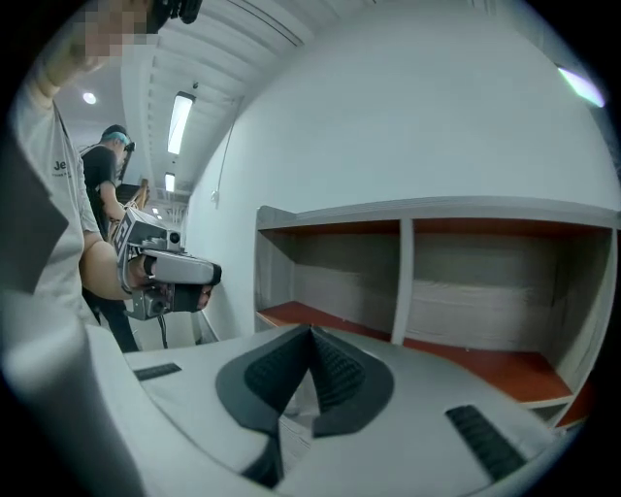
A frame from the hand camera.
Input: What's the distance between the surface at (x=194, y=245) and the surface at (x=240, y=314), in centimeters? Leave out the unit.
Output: 181.6
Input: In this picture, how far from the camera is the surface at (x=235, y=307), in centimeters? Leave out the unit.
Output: 75.5
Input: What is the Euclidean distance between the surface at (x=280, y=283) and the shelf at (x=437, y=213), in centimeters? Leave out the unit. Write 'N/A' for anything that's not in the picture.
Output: 38.0
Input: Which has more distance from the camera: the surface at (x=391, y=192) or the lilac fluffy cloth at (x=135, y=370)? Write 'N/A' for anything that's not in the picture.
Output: N/A
